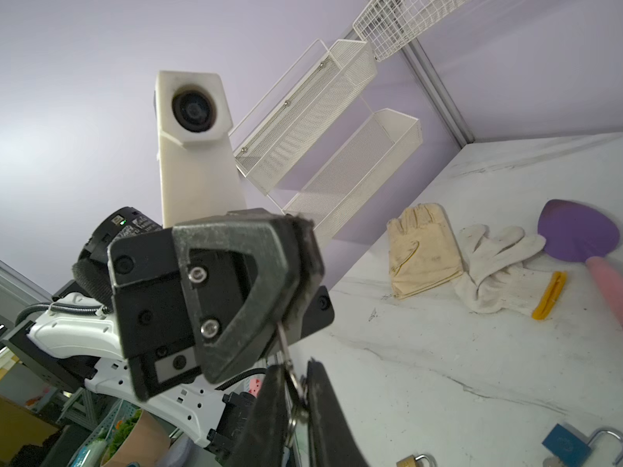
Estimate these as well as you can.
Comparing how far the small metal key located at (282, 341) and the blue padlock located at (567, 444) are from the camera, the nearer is the small metal key.
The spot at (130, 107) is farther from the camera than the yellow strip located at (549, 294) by 7.3 inches.
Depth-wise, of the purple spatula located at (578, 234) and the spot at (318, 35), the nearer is the purple spatula located at (578, 234).
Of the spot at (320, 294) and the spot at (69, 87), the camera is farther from the spot at (69, 87).
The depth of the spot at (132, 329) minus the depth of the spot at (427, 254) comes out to -17.1 inches.
